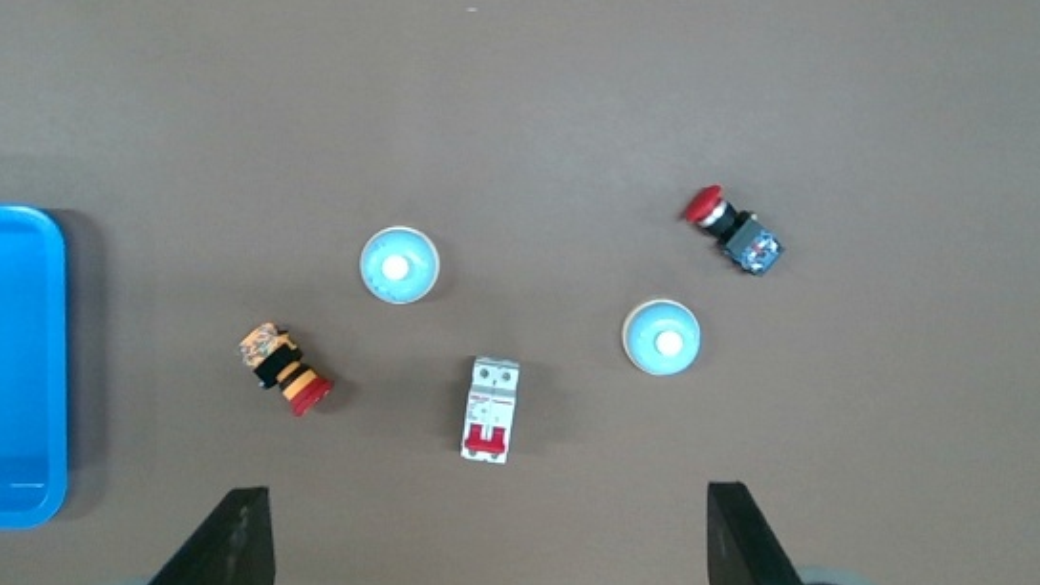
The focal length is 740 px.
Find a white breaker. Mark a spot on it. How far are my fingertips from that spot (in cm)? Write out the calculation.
Where the fingertips would meet: pixel (488, 497), depth ≈ 16.4 cm
White breaker: pixel (492, 389), depth ≈ 57.6 cm
Forward = object depth - fingertip depth = 57.6 - 16.4 = 41.2 cm
Right of the fingertips ≈ -2.4 cm
Down from the fingertips ≈ 6.5 cm
Total distance = sqrt(forward^2 + right^2 + down^2) = sqrt(41.2^2 + (-2.4)^2 + 6.5^2) = 41.8 cm
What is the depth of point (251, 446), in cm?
62.6
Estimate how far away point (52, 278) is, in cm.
58.6
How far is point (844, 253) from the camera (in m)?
0.626
